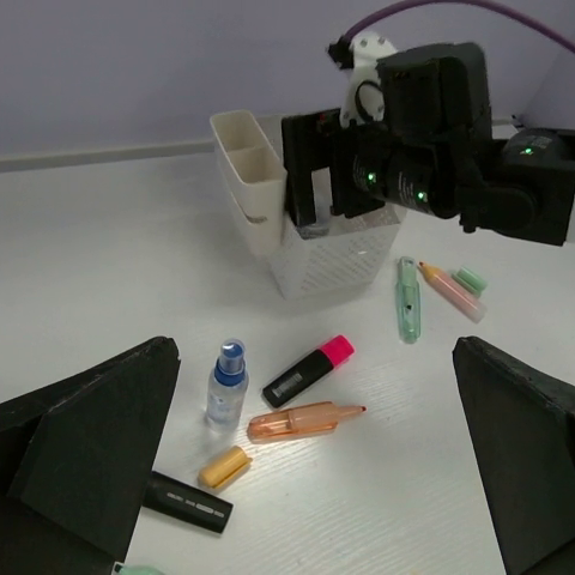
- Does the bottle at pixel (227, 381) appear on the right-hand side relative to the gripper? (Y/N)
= N
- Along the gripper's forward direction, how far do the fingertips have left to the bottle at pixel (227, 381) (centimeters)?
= 9.0
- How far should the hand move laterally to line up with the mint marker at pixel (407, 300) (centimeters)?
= 9.6 to the right
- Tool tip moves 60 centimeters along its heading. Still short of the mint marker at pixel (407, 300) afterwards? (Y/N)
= N
